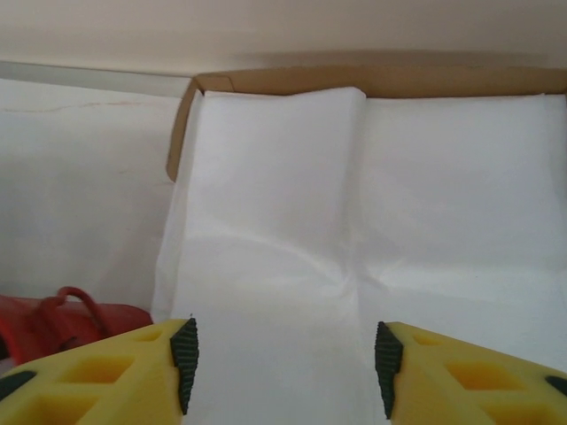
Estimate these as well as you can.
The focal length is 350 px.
<question>Depth estimate for the white napkins @ (354, 221), please.
(1) 11.5 cm (2) 7.7 cm (3) 17.3 cm (4) 25.9 cm</question>
<answer>3</answer>
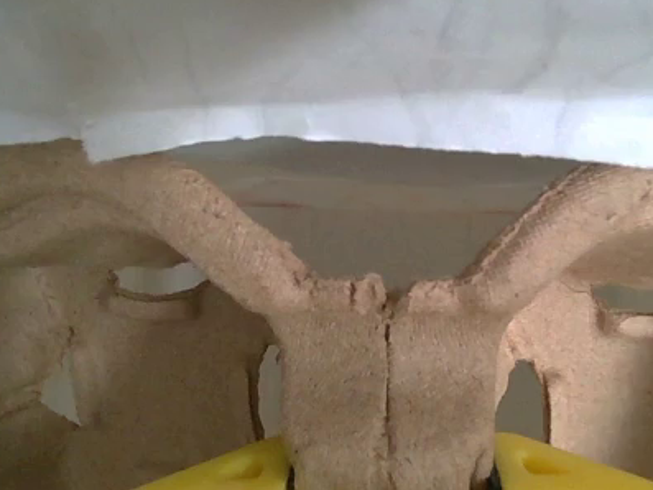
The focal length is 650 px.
<question>Depth estimate for the cardboard cup carrier @ (384, 375), please.
(1) 13.2 cm (2) 7.3 cm (3) 24.2 cm</question>
<answer>2</answer>
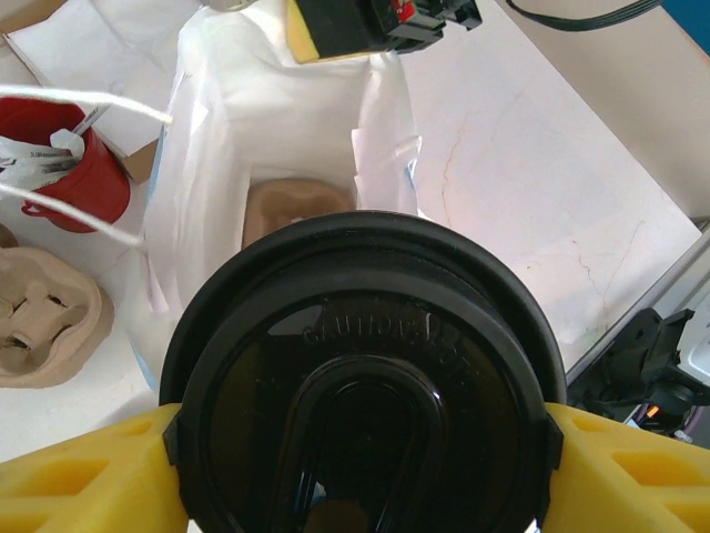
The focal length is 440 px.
<question>Depth estimate for the surface at (71, 19), please.
(1) 47.9 cm (2) 91.0 cm (3) 25.3 cm (4) 13.3 cm</question>
<answer>1</answer>
